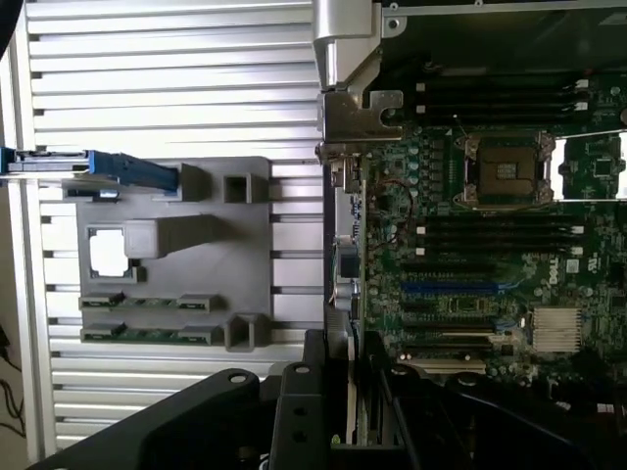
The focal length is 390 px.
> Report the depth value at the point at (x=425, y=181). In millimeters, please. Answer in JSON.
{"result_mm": 382}
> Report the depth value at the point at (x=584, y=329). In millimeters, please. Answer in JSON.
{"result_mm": 382}
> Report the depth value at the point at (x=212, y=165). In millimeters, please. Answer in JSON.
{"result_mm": 414}
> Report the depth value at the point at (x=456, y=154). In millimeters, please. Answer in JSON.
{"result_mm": 377}
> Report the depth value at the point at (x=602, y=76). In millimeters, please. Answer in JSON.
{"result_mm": 362}
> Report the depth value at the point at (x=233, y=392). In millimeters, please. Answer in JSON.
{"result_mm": 97}
